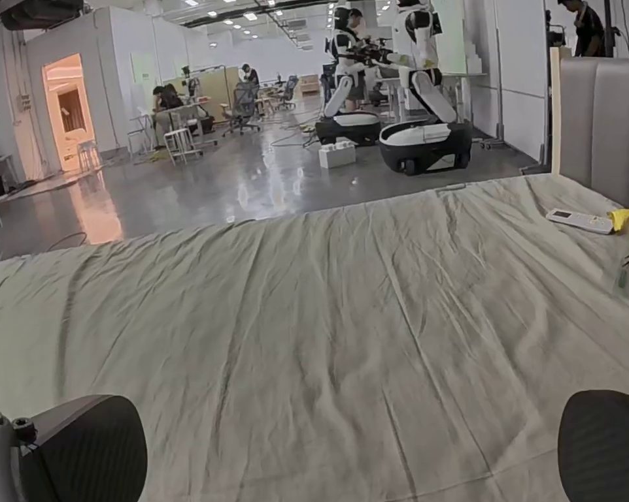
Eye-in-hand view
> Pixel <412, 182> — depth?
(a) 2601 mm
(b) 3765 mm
a
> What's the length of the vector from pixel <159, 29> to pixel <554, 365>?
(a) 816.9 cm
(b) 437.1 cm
a
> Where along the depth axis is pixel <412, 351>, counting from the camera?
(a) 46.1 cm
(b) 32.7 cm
a
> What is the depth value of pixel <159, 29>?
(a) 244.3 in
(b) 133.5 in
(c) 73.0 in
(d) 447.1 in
a
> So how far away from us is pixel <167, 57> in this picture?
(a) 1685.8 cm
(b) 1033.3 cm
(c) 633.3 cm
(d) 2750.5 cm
c
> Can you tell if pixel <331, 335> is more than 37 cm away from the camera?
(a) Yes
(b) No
a
